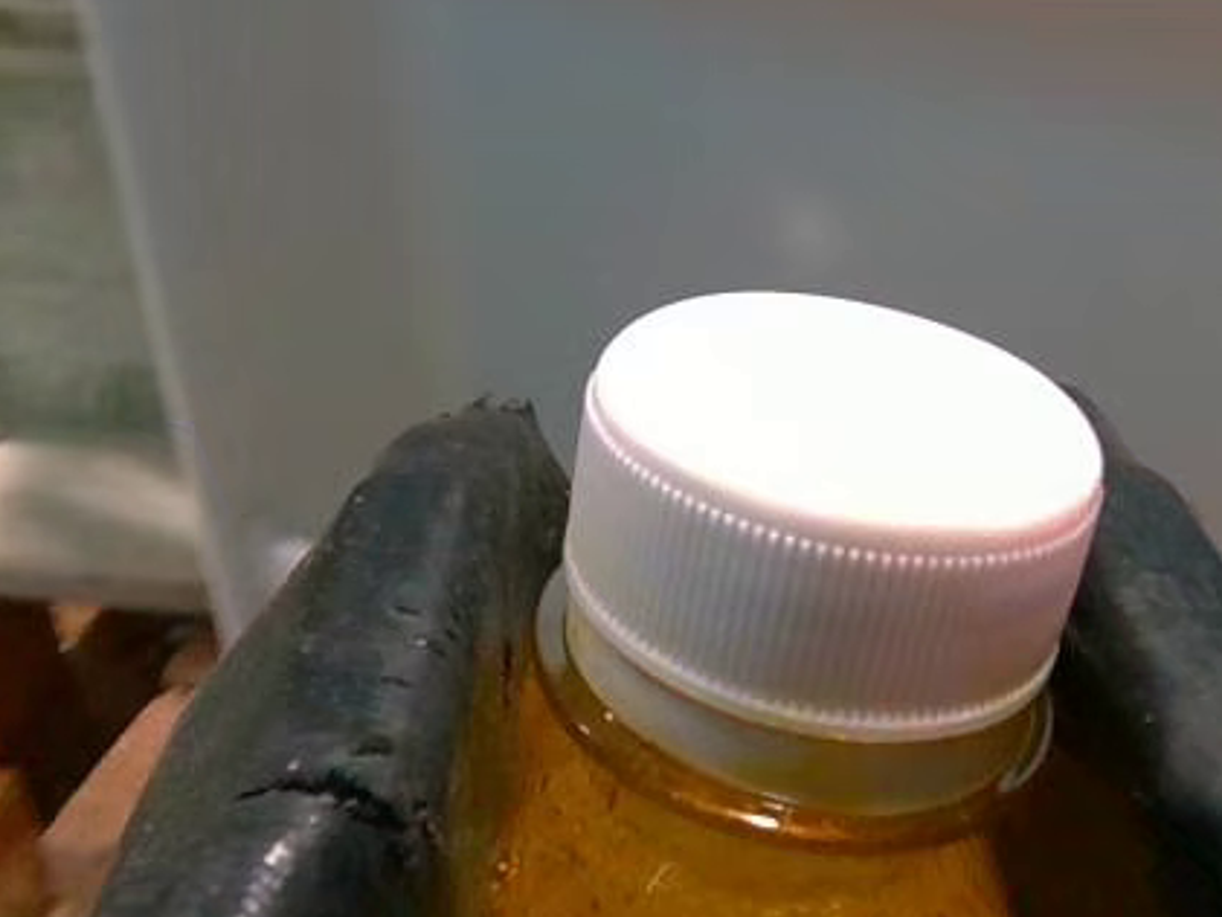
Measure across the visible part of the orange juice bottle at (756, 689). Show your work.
Physical span ≈ 3.1 cm
Edge pixels: (535, 674), (1047, 711)
Apparent span = √((1047 - 535)² + (711 - 674)²) = 513 px
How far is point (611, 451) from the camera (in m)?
0.065
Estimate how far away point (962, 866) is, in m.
0.067
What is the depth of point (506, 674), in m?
0.068
